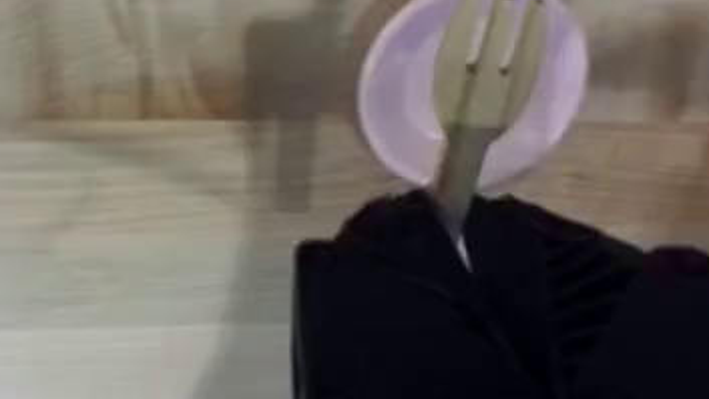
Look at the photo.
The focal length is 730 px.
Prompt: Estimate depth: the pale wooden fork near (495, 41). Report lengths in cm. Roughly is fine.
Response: 19

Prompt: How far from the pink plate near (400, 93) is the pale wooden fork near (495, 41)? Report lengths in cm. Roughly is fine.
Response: 7

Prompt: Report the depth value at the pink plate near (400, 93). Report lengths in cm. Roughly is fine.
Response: 26

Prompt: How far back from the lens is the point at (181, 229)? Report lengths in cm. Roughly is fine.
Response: 28

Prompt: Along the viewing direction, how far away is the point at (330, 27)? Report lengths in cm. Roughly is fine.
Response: 25

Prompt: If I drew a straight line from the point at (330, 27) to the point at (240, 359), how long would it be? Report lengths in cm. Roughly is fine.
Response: 15

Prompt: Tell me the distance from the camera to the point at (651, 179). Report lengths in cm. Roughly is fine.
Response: 30

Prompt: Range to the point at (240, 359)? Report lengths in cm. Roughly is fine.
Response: 31

